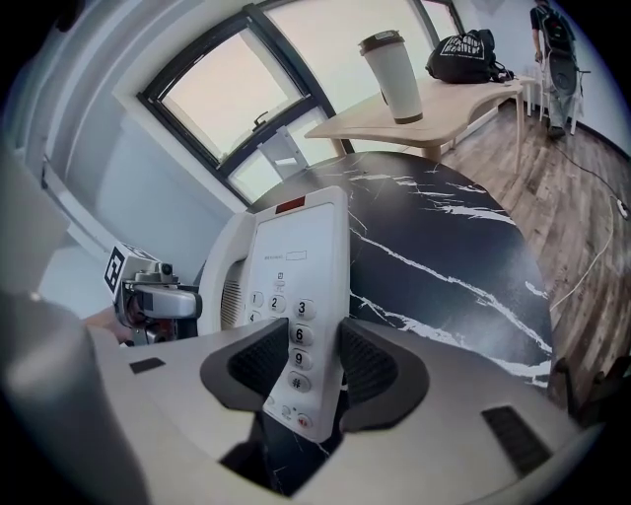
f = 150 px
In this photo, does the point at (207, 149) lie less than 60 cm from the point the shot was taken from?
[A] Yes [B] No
B
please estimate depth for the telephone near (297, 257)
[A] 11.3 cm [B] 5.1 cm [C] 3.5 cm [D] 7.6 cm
A
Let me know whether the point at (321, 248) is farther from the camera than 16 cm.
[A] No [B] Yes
A
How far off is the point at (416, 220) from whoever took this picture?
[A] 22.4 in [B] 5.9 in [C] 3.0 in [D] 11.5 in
B
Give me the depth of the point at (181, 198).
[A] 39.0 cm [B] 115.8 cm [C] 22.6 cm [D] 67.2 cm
D
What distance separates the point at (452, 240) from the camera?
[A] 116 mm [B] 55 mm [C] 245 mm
A
